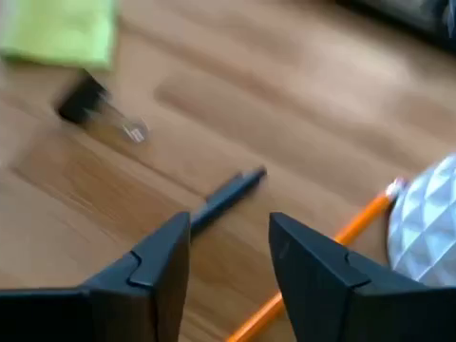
Prompt: Suppose a detector swapped the horizontal pixel positions of the orange pencil located at (356, 225) and the dark pen located at (229, 198), with x growing rightward. Would the x-value it gives the dark pen located at (229, 198) be too large or too small?
(A) too small (B) too large
Response: B

Prompt: If the photo were rotated 180 degrees, which side of the dark pen located at (229, 198) would the orange pencil located at (356, 225) be on, left or right?
(A) right (B) left
Response: B

Prompt: In a 1x2 grid whose cells are indexed by increasing x, which cell contains the clip located at (89, 107), column 1 or column 0?
(A) column 0 (B) column 1
Response: A

Prompt: Were the clip located at (89, 107) exchanged with an item placed at the very middle of the picture, in which direction, left or right, would the item be carried?
(A) left (B) right
Response: A

